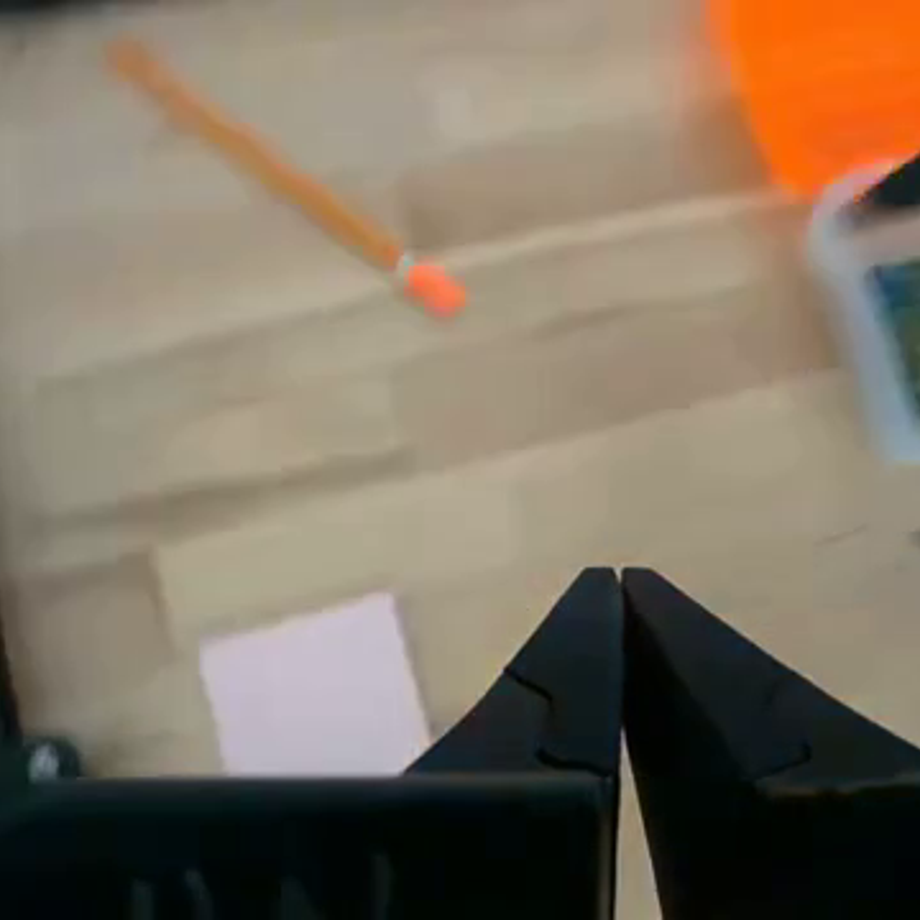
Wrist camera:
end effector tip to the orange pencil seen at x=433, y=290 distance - 0.276 m
